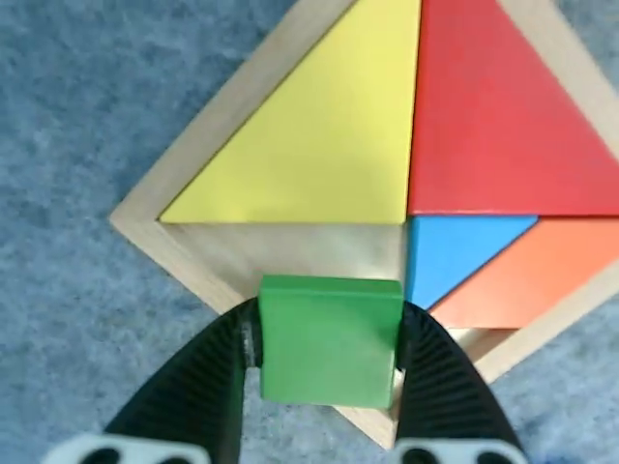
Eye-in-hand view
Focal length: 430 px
The actual distance between the point at [367, 385] and the small blue triangle at [450, 251] is close to 4.4 cm.
Of the point at [75, 251] and the large yellow triangle at [319, 145], the lower depth value goes to the large yellow triangle at [319, 145].
The camera is separated from the point at [543, 64] by 10.8 cm.
From the large red triangle at [493, 127] to the large yellow triangle at [319, 145] it is 4.5 cm.
The camera's distance to the small blue triangle at [450, 251] comes out to 12.5 cm.
In this photo, of the bare wooden strip at [281, 249] and the large red triangle at [493, 127], the one closer to the camera is the large red triangle.
Comparing the point at [493, 177] and the point at [57, 254], the more distant object is the point at [57, 254].
